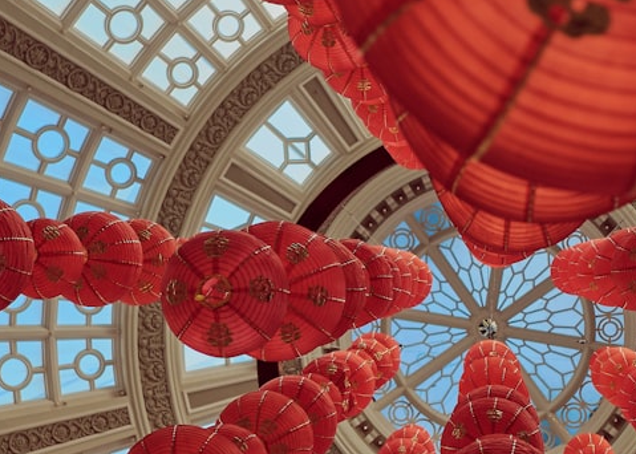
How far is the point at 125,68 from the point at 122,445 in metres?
6.67

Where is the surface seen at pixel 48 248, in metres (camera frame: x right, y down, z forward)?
(-2.43, 0.22, 8.23)

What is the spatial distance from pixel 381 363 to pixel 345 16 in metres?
8.28

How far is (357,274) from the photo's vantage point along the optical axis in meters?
7.75

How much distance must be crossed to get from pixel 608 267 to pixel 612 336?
924 centimetres

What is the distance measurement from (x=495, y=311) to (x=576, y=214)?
47.8ft

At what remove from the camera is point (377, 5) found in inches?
106

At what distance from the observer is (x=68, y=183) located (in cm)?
1546

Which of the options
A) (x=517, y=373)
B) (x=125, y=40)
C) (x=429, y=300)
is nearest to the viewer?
(x=517, y=373)

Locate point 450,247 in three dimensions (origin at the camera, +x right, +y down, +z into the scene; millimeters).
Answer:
(2875, 444, 18428)

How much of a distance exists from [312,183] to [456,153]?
14.1 meters

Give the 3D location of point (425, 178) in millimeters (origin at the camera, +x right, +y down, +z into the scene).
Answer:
(2268, -1006, 18050)

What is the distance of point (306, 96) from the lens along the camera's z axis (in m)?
17.1

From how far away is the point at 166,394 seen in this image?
53.6ft

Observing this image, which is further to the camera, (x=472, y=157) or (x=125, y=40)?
(x=125, y=40)

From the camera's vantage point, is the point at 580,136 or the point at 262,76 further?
the point at 262,76

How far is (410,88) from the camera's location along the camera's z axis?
9.04ft

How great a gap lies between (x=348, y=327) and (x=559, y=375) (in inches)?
452

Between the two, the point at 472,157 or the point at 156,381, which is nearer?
the point at 472,157

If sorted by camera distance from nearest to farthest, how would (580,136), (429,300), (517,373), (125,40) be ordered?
(580,136), (517,373), (125,40), (429,300)

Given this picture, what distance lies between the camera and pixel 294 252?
7.31 m

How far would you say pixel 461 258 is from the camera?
18.3 m

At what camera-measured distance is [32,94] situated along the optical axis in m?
14.2
